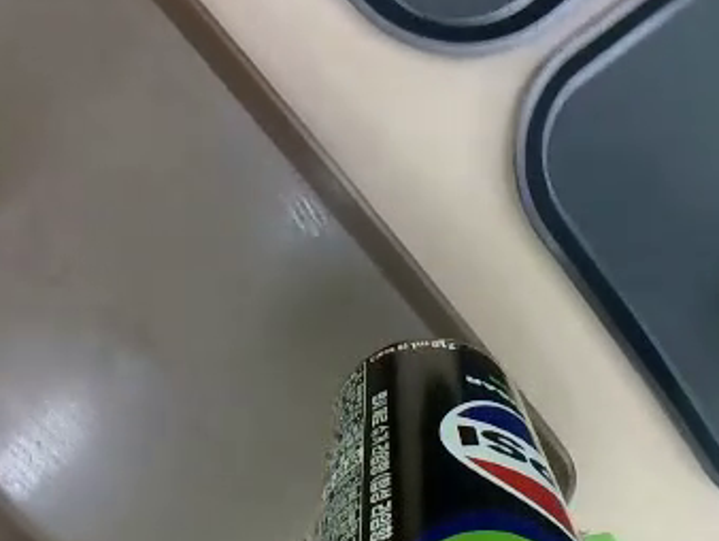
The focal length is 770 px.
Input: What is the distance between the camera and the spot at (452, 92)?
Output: approximately 331 mm
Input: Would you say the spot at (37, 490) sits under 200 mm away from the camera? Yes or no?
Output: no
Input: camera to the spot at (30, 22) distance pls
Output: approximately 329 mm
